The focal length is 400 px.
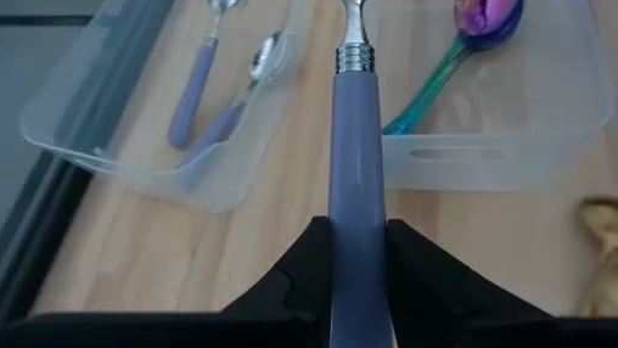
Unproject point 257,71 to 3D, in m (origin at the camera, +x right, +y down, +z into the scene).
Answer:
(-0.044, -0.088, 0.339)

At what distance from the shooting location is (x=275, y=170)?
30.1 cm

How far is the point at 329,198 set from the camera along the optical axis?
108mm

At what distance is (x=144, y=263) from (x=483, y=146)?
0.797 feet

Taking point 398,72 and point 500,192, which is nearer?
point 500,192

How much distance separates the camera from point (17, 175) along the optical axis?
1.560m

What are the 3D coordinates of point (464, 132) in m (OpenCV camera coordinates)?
(0.114, -0.031, 0.284)

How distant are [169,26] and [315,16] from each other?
149 millimetres

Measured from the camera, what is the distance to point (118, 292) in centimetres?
28.0

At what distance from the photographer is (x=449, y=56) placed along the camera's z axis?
0.944 ft

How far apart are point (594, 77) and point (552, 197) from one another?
109 mm

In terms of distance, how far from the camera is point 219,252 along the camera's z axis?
0.917 ft

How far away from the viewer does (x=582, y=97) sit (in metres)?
0.278

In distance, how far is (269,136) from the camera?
0.316 m

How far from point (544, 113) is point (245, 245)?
0.236 meters

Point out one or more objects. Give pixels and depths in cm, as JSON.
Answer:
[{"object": "iridescent teal-purple spoon", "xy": [471, 29], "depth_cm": 28.8}]

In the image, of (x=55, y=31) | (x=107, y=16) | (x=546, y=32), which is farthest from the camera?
(x=55, y=31)

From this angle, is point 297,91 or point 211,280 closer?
point 211,280
